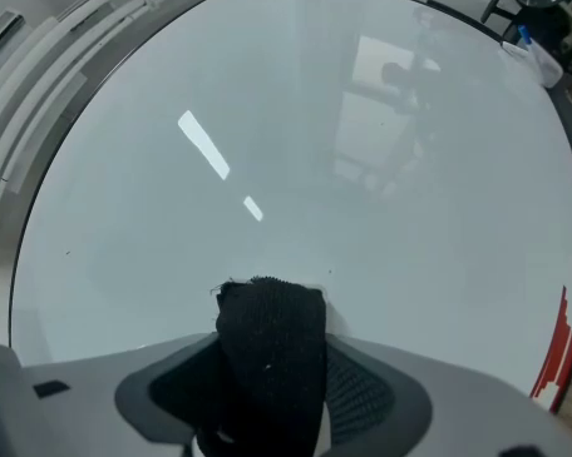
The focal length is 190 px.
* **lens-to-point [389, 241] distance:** 11.3 cm
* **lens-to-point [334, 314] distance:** 10.5 cm
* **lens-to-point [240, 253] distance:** 12.0 cm
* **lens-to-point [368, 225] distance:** 11.7 cm
